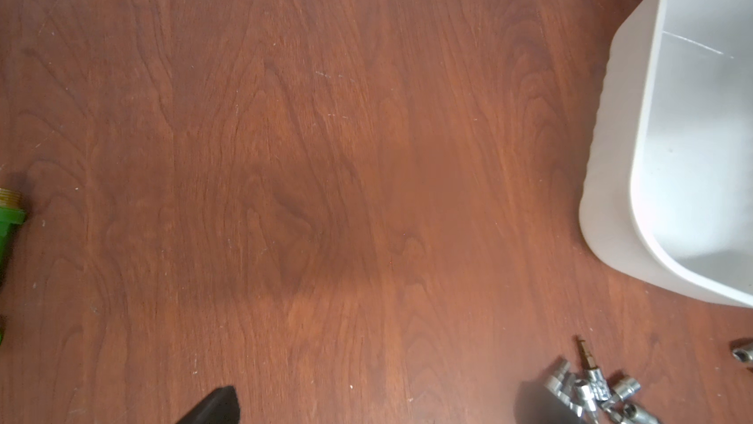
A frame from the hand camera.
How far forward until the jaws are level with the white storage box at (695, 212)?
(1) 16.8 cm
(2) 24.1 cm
(1)
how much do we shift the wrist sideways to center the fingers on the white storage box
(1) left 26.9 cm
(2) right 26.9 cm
(2)
